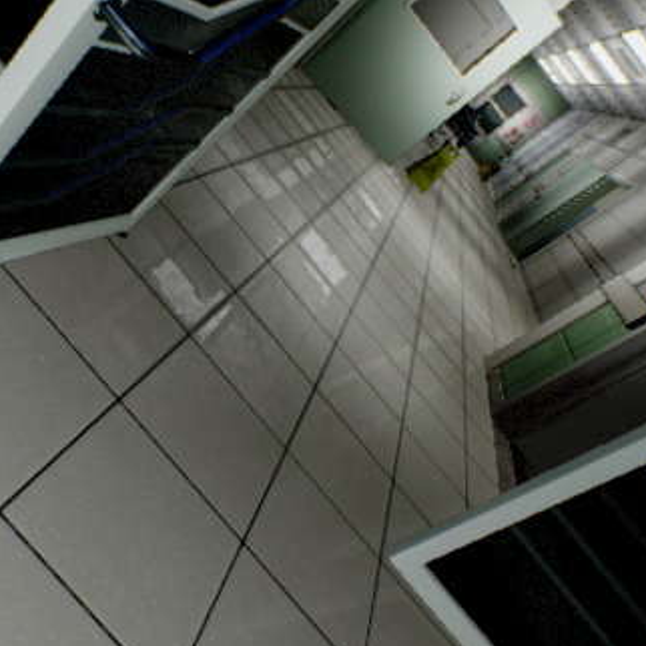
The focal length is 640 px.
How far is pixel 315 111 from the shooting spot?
20.2 feet

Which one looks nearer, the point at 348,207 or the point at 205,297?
the point at 205,297

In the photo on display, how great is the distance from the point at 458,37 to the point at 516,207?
9.38 meters

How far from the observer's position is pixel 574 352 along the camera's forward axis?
4602mm

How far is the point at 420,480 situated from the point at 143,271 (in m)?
1.57

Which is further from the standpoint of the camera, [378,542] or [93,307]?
[378,542]

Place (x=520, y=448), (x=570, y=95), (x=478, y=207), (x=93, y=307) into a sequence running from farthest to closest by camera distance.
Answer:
(x=570, y=95) > (x=478, y=207) > (x=520, y=448) > (x=93, y=307)

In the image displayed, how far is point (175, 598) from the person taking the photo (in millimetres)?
1364

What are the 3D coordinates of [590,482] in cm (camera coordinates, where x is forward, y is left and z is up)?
(203, -77, -48)

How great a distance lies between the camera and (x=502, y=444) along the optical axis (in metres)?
4.37

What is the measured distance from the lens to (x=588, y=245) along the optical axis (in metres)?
10.1

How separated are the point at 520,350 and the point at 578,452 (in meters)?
0.94

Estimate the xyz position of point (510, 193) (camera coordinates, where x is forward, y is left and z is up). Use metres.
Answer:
(17.95, -4.70, 3.32)

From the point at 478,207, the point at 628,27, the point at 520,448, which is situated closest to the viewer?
the point at 520,448

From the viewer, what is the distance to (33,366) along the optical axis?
1.41 metres

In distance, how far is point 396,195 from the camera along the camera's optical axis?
6894mm

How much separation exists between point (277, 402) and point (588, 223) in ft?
33.2

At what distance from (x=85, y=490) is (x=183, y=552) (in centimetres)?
29

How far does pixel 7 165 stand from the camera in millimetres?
1135

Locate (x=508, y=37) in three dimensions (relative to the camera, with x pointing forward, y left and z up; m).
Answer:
(6.77, -1.73, 2.76)

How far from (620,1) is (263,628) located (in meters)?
10.9

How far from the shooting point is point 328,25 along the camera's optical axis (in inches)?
70.4

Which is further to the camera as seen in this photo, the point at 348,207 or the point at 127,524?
the point at 348,207
